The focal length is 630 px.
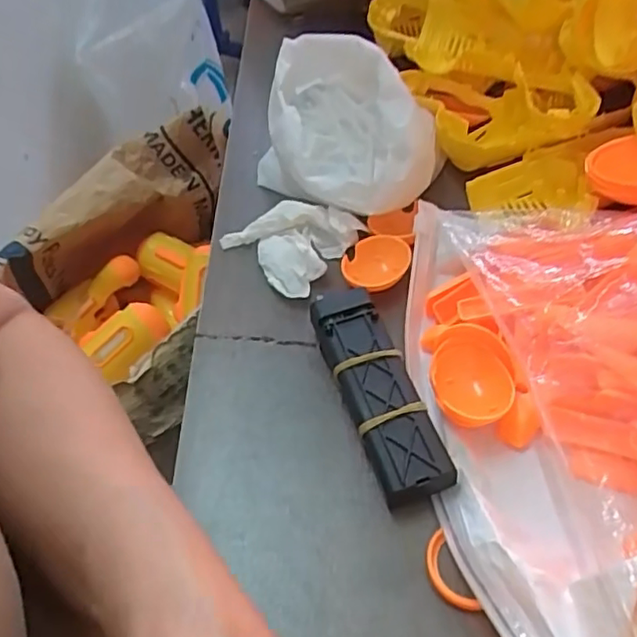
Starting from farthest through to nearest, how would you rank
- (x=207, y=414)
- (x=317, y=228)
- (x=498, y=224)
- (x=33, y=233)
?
1. (x=33, y=233)
2. (x=317, y=228)
3. (x=498, y=224)
4. (x=207, y=414)

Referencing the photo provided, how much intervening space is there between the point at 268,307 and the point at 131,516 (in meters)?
0.173

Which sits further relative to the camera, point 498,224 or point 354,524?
point 498,224

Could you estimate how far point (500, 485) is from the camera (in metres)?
0.283

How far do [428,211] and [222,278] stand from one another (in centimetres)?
12.9

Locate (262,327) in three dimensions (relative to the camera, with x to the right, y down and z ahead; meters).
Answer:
(-0.031, 0.005, 0.344)

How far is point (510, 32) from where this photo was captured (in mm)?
449

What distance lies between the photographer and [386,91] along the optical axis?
38.5 cm

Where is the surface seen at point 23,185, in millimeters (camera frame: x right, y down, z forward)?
(-524, -237, 1117)

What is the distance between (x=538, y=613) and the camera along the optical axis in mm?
217

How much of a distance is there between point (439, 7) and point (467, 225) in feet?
0.655

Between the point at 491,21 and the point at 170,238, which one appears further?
the point at 170,238

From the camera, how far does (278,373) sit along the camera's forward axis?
1.075 ft

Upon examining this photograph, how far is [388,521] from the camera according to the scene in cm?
27.0

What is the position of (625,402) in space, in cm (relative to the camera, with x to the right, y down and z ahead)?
(13.7, 3.7, 27.9)

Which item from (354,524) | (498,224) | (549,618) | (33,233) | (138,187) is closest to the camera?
(549,618)

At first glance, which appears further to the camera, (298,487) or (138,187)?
(138,187)

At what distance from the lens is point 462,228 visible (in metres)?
0.351

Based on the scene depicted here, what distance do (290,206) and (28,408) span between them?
0.672 feet

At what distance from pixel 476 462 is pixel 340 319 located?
94 millimetres

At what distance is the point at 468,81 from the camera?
0.455 meters

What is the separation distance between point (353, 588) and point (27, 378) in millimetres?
154

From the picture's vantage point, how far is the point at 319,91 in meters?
0.444
